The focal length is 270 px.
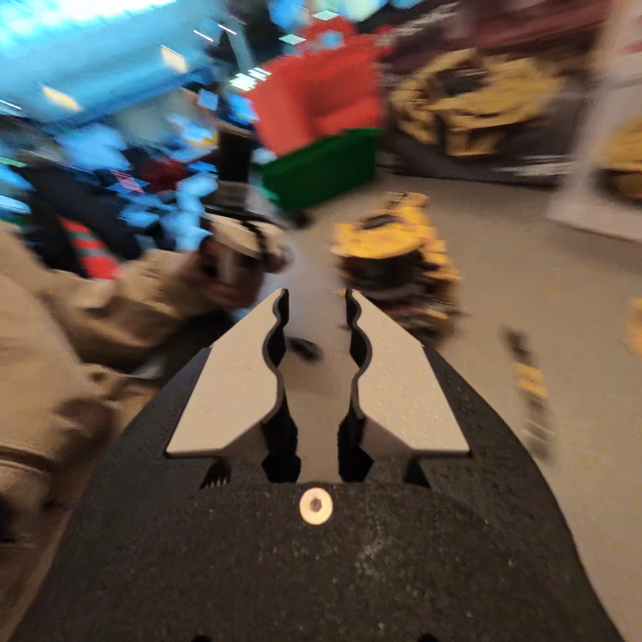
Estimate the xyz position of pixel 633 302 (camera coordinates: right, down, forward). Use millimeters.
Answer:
(264, -15, 227)

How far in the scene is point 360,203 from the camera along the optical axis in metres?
0.586

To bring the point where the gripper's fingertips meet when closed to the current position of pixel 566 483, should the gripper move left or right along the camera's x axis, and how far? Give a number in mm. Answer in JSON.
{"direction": "right", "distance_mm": 143}

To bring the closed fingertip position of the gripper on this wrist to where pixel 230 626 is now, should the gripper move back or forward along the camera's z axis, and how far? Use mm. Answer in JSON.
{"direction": "back", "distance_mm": 115}

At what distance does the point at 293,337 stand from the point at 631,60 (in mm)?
411

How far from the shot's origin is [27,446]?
0.199 meters

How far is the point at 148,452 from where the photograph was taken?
0.204 ft

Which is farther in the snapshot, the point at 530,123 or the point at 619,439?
the point at 530,123

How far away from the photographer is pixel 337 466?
0.652 feet

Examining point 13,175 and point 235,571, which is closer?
point 235,571

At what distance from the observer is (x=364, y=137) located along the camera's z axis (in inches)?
23.48

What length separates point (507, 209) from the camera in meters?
0.395

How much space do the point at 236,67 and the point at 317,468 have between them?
22.716 feet

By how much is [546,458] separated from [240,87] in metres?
6.684

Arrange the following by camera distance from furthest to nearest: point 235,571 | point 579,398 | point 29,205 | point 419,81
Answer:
1. point 29,205
2. point 419,81
3. point 579,398
4. point 235,571

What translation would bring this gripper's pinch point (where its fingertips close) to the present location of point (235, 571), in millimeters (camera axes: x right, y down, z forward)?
(-13, 54, -110)

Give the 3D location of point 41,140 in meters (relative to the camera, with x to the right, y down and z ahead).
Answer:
(-4.622, -2.986, 4.451)

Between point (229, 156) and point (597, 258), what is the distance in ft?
1.310

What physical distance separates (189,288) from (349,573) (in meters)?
0.356

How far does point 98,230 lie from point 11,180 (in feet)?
16.138

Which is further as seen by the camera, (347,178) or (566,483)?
(347,178)

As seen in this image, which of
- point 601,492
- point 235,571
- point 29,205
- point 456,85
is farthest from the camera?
point 29,205

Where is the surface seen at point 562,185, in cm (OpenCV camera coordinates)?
(35.2, -19.8, 39.3)

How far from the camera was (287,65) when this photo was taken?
0.676m

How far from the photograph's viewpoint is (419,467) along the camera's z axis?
0.061 meters

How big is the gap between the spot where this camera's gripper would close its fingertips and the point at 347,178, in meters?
0.591

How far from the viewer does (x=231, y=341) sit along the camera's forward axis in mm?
97
